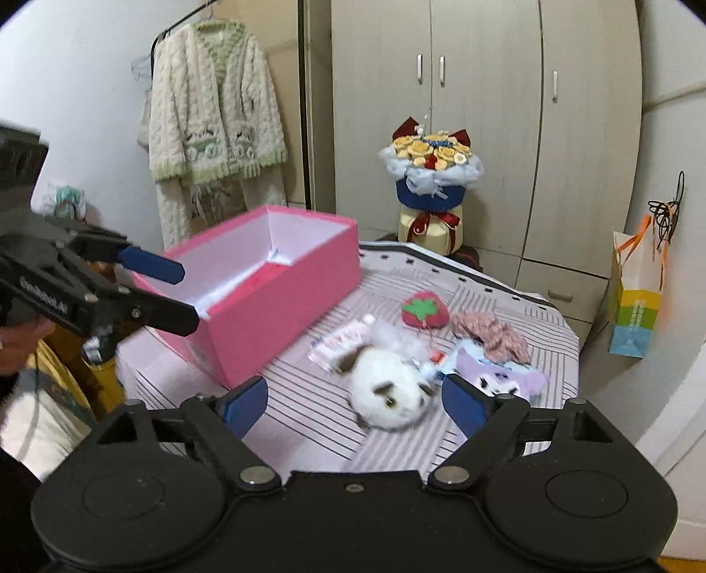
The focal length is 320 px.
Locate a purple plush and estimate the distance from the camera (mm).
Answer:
(499, 375), 319 mm

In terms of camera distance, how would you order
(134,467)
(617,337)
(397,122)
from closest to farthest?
(134,467) < (617,337) < (397,122)

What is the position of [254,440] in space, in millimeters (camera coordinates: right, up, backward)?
(-103, -138, -311)

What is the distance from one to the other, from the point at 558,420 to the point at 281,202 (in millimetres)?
1504

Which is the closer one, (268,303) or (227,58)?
(268,303)

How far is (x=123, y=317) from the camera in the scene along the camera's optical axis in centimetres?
13.9

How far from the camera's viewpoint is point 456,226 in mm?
897

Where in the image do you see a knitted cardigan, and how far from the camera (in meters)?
(212,124), 0.974 meters

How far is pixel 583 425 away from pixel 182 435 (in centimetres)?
11.1

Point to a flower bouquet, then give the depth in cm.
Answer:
(430, 176), 76.8 cm

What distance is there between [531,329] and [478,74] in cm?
83.0

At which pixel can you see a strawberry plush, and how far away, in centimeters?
(424,309), 44.5 centimeters

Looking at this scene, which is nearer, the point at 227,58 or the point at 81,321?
the point at 81,321

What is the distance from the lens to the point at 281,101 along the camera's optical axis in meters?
1.197

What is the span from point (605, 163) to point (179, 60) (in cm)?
144.7

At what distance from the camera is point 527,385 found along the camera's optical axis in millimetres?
306

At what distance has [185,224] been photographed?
112.0 centimetres

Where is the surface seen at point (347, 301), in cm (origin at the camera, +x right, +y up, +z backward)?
(-1.0, 0.8, -52.3)

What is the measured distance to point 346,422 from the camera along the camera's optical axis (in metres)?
0.335

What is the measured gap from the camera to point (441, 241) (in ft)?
3.003

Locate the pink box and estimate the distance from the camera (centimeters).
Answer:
(283, 300), 39.7 centimeters

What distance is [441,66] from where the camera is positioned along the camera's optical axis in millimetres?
814

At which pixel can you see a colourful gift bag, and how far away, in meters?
(636,309), 0.520 meters
